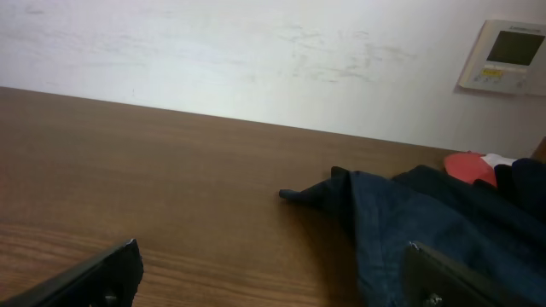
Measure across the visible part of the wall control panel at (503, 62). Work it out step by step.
True size ≈ 13.0 cm
Endpoints: (502, 91), (505, 20)
Apparent size = sqrt((505 - 502)^2 + (91 - 20)^2) = 71 px
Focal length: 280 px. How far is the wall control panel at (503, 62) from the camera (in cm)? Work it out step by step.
Distance = focal length * true size / apparent size = 280 * 13.0 / 71 = 51.3 cm
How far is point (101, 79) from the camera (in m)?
0.61
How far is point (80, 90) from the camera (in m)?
0.63
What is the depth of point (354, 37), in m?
0.54
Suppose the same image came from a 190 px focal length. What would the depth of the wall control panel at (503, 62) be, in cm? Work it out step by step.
Distance = focal length * true size / apparent size = 190 * 13.0 / 71 = 34.8 cm
